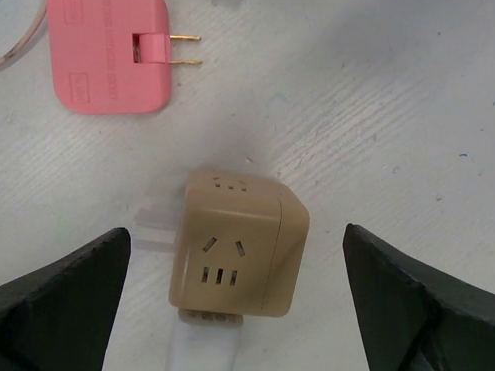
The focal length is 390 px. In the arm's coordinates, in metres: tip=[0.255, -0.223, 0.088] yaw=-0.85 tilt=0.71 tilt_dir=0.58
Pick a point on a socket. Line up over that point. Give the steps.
Socket: pixel (243, 232)
Where the gripper would land: (234, 216)
Gap right in the image ≈ 0.004 m
Gap up in the image ≈ -0.008 m
Image right, in the arm's axes = (cos(yaw), sin(yaw)) = (cos(-0.85), sin(-0.85)) = (0.660, -0.751)
Image up, in the arm's axes = (-sin(yaw), cos(yaw)) = (0.751, 0.660)
Move = gap right × image right + gap up × image up = 0.004 × (0.660, -0.751) + (-0.008) × (0.751, 0.660) = (-0.003, -0.008) m
New position = tip + move = (0.255, -0.223) + (-0.003, -0.008) = (0.252, -0.231) m
Length of the move = √((-0.003)² + (-0.008)²) = 0.009 m
Lined up already (within 0.02 m)? 0.009 < 0.02, so yes
